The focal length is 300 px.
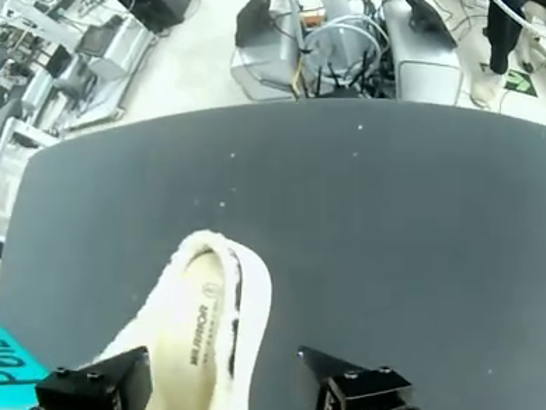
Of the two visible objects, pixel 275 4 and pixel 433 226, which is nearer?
pixel 433 226

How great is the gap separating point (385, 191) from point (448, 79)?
830mm

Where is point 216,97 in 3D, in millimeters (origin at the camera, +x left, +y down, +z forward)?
(254, -529, 1367)

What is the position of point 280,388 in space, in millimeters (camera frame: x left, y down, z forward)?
(-10, 142, 202)

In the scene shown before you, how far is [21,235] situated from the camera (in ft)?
1.368

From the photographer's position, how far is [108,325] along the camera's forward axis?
27.5 centimetres

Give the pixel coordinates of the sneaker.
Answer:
(197, 357)

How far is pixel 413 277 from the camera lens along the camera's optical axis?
0.200m

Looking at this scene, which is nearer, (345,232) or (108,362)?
(108,362)

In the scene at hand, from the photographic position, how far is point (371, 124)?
25.4 cm

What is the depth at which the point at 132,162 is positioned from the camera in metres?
0.345

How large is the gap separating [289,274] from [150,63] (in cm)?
198.6

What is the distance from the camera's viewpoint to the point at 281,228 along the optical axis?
248 mm

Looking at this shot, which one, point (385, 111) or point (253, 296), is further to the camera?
point (385, 111)

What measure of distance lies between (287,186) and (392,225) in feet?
0.313

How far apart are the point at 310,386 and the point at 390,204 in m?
0.168

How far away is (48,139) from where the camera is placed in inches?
40.75

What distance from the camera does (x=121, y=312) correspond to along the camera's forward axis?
275 millimetres
